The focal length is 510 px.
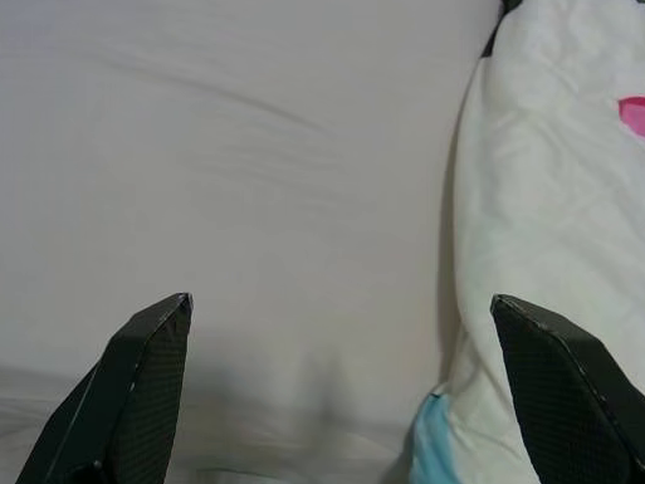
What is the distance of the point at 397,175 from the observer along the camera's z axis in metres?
0.360

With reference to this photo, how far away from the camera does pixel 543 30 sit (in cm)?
38.9

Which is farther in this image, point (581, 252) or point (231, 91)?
point (231, 91)

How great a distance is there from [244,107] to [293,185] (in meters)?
0.081

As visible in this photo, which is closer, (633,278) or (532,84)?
(633,278)

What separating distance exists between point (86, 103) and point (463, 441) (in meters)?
0.351

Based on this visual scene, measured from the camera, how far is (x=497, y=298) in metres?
0.116

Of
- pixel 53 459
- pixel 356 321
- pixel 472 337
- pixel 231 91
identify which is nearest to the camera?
pixel 53 459

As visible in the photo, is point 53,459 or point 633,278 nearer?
point 53,459

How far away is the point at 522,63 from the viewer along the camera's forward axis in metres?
0.366

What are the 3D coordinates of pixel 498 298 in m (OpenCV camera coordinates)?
(0.039, 0.013, 0.115)

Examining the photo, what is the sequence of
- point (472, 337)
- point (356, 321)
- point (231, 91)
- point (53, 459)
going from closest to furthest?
1. point (53, 459)
2. point (472, 337)
3. point (356, 321)
4. point (231, 91)

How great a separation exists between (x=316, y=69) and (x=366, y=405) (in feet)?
0.860

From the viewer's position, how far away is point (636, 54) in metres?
0.397

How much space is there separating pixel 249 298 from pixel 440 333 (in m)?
0.119

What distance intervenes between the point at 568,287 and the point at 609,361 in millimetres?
210

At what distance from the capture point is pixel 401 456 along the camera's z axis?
281 millimetres

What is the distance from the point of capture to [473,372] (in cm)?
25.4

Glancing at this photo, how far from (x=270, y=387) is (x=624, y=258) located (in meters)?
0.215

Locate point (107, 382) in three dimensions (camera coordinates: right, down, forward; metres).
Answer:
(-0.033, 0.021, 0.076)

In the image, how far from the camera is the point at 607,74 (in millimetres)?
378

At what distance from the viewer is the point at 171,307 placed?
0.103 meters

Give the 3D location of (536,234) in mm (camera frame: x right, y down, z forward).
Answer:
(119, -4, 289)
